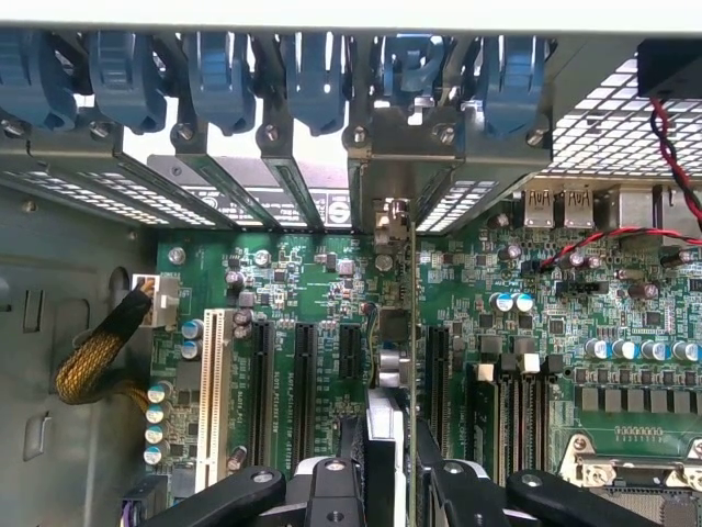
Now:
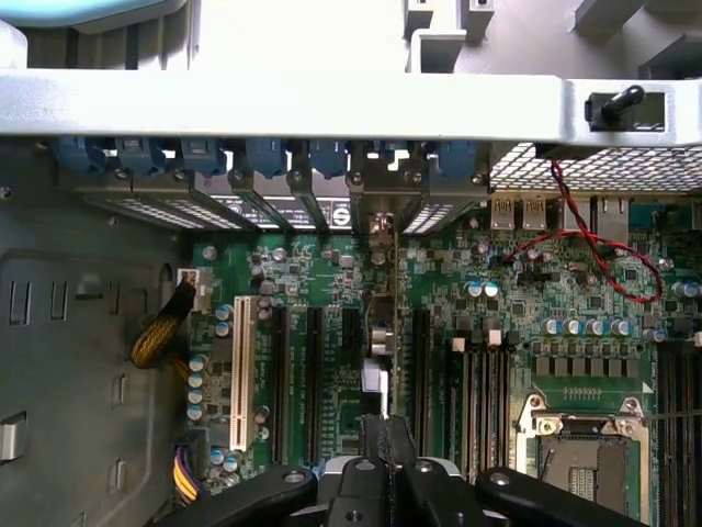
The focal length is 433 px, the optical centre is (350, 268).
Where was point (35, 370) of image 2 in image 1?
out of view
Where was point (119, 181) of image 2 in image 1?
[9, 140]
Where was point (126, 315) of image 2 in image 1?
[54, 333]
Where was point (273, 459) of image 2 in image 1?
hidden
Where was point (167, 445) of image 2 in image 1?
[113, 498]
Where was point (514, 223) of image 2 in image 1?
[554, 220]
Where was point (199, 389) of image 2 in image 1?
[159, 425]
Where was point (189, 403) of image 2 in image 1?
[146, 443]
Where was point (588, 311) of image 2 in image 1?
[644, 330]
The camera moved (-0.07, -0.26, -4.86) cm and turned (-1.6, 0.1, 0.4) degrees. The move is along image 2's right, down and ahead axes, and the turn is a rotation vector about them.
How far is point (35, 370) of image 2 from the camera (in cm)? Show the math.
Match in image 1: out of view, so can't triangulate
Depth by eye: about 14.4 cm
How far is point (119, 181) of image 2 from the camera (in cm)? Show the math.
Match in image 1: (9, 140)
Lens distortion: small
Without the rotation = (9, 140) rotated by (1.6, -0.1, -0.4) degrees = (4, 129)
Disparity in x = 4 - 119 = -115 px
Pixels from centre = 4 - 350 = -346 px
Depth = (focal length * move right - pixels from centre * move ahead) / disparity = (433 * (-0.07) - (-346) * (-4.86)) / (-115) = (-30.31 - 1681.56) / (-115) = -1711.87 / (-115) = 14.9 cm
